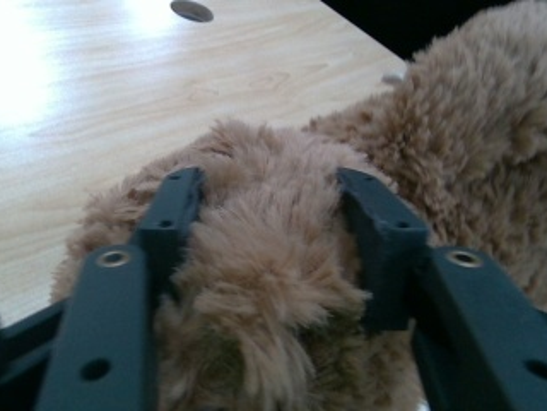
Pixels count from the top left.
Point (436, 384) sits 0.064 m from the camera.
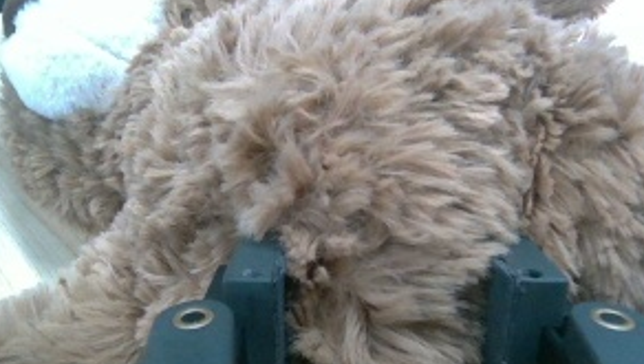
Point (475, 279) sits 0.079 m from the camera.
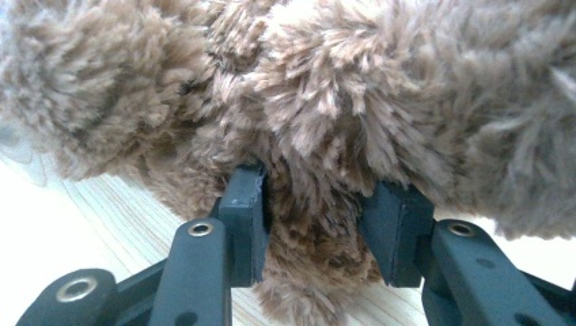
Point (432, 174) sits 0.075 m from the camera.
